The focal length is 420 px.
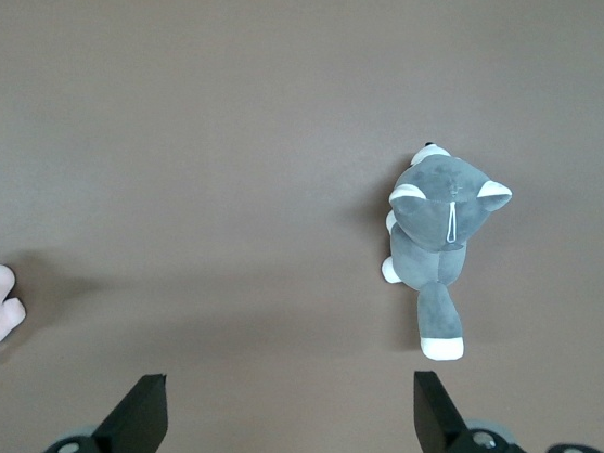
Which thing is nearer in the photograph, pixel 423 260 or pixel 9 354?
pixel 423 260

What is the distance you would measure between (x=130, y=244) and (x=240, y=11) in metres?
0.379

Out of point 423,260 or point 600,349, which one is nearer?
point 423,260

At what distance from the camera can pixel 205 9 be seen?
24.11 inches

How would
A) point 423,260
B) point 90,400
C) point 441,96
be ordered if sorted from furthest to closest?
point 90,400 > point 441,96 > point 423,260

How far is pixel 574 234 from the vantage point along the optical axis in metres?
0.609

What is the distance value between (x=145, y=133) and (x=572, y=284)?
0.675 metres

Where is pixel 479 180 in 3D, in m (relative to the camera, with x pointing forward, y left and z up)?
(0.469, -0.203, 0.053)

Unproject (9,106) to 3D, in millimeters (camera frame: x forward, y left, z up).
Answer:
(630, 431, 177)

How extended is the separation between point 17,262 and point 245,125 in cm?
40.0

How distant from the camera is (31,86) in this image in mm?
627

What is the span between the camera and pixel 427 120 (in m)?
0.609

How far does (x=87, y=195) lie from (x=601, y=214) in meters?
0.768

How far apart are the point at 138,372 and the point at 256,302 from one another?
0.210m

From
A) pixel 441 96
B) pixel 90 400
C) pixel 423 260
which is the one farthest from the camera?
pixel 90 400

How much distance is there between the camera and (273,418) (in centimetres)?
64.0

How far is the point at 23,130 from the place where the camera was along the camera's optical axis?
631 mm

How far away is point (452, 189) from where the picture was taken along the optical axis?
46.3cm

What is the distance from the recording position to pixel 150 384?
0.141m

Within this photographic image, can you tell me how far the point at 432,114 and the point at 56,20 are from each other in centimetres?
56.6

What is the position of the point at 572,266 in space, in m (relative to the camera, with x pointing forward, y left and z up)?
(0.612, -0.407, -0.060)

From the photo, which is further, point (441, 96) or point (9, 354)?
point (9, 354)

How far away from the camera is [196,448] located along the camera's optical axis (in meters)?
0.646
